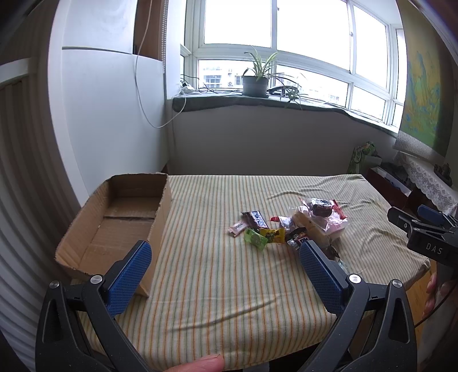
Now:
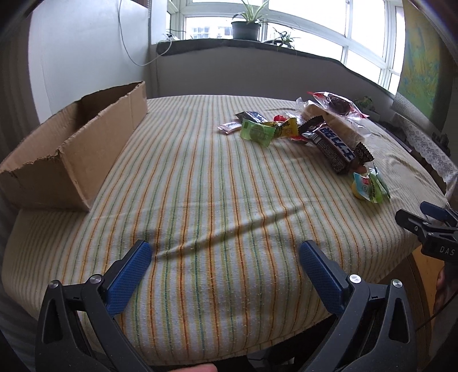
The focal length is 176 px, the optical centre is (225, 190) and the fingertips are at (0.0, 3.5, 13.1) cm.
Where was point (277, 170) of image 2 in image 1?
[264, 273]
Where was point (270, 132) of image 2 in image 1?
[264, 241]
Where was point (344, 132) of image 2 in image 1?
[319, 238]
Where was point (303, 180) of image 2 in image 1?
[280, 280]
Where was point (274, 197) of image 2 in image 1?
[258, 294]
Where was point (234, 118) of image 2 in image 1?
[241, 214]
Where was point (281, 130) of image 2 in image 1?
[273, 239]
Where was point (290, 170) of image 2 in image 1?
[273, 273]
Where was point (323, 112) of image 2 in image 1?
[307, 220]
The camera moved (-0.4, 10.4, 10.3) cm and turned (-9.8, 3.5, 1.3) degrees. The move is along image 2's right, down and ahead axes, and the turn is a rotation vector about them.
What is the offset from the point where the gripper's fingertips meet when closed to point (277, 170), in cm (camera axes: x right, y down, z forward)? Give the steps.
Match in image 1: (264, 273)
Lens distortion: too large to triangulate
Depth by eye ≈ 17.0 cm
Right of the camera = (x − centre x) × depth ÷ focal length = (277 − 225) × 17.0 ÷ 176 = 5.0 cm
Down from the camera = (y − centre y) × depth ÷ focal length = (170 − 190) × 17.0 ÷ 176 = -1.9 cm
From the fingertips = (right, down, depth) − fingertips = (5.0, -1.9, 17.0) − (0.0, 3.5, 13.1) = (5.0, -5.4, 3.9) cm
Would the fingertips close on that exact spot? no
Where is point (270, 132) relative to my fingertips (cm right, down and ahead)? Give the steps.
Match in image 1: (264, 241)
Lens distortion: too large to triangulate
Depth by eye ≈ 19.6 cm
Right of the camera ≈ 5.3 cm
Down from the camera ≈ -6.9 cm
From the fingertips = (right, down, depth) − fingertips = (5.3, -6.9, 19.6) − (0.0, 3.5, 13.1) = (5.3, -10.4, 6.5) cm
Would the fingertips close on that exact spot? no
